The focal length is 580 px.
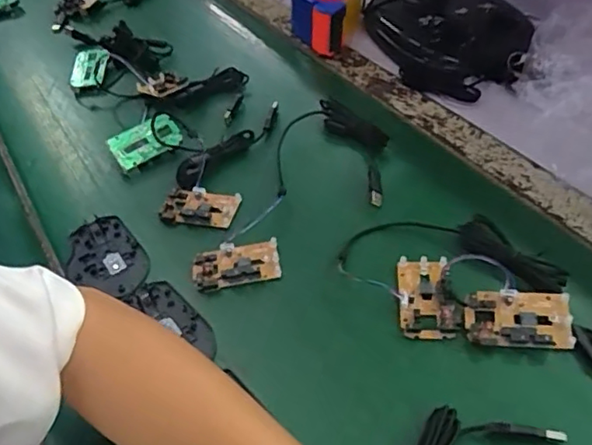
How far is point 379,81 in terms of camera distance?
747mm

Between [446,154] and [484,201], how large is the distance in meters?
0.083

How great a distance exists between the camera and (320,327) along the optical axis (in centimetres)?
49.9

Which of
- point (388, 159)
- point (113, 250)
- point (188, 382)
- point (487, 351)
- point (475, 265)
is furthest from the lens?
point (388, 159)

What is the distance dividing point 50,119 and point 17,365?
553 millimetres

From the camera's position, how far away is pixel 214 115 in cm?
74.6

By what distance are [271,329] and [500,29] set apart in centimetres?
49.6

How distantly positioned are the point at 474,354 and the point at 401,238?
0.133m

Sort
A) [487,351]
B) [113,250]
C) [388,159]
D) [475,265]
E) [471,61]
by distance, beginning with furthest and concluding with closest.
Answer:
[471,61], [388,159], [113,250], [475,265], [487,351]

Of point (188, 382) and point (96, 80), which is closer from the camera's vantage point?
point (188, 382)

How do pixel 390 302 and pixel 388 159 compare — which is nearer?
pixel 390 302

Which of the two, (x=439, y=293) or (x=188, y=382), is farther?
(x=439, y=293)

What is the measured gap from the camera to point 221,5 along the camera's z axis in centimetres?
101.4

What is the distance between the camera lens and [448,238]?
0.537 metres

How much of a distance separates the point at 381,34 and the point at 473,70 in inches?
6.23

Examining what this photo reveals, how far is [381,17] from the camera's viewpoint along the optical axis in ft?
2.671

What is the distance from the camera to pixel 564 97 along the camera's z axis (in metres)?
0.658

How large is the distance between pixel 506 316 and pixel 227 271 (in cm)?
24.2

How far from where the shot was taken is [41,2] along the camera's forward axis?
1.054 meters

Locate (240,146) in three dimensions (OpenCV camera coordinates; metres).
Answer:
(-0.064, -0.088, 0.674)

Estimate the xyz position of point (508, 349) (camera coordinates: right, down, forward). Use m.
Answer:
(0.166, 0.099, 0.456)

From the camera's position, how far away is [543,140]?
62.9 centimetres

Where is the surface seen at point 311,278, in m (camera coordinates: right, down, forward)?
(0.014, 0.050, 0.526)
